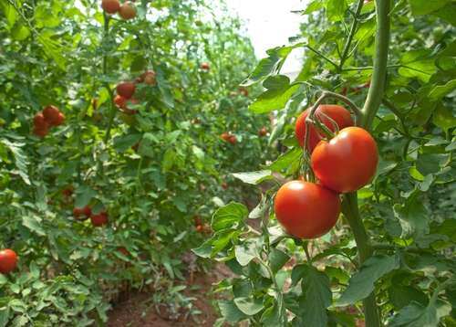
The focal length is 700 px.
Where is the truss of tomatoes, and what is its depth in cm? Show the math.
Location: (328, 171)
Opposite edges: (295, 237), (349, 112)
Apparent size = sqrt((349 - 295)^2 + (237 - 112)^2) = 136 px
Actual size: about 15.3 cm
Distance = focal length * actual size / apparent size = 700 * 15.3 / 136 = 78.8 cm
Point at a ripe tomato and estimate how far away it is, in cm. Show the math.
Location: (306, 208)
Opposite edges: (274, 201), (338, 216)
Apparent size = sqrt((338 - 274)^2 + (216 - 201)^2) = 66 px
Actual size: about 7.5 cm
Distance = focal length * actual size / apparent size = 700 * 7.5 / 66 = 79.5 cm
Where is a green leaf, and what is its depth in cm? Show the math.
Location: (367, 278)
Opposite edges: (337, 305), (396, 255)
Apparent size = sqrt((396 - 337)^2 + (305 - 255)^2) = 77 px
Actual size: about 8.4 cm
Distance = focal length * actual size / apparent size = 700 * 8.4 / 77 = 76.4 cm
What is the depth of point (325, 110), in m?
0.83
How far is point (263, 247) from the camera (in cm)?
86.7
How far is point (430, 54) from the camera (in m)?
0.89
